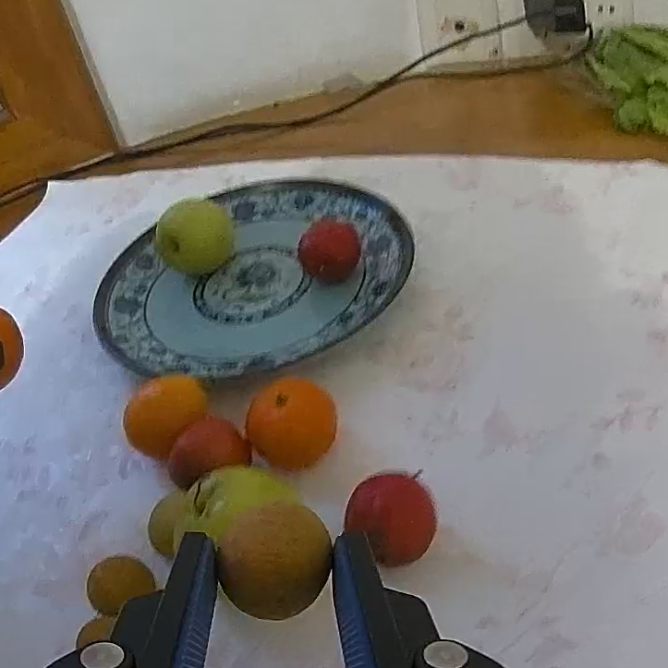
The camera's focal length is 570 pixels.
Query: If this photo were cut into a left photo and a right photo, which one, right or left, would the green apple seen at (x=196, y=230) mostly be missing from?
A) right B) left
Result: A
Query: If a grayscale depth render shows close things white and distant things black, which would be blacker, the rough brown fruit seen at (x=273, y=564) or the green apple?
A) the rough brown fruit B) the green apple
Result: B
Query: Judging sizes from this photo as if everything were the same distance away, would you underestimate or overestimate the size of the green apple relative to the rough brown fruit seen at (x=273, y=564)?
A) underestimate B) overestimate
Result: A
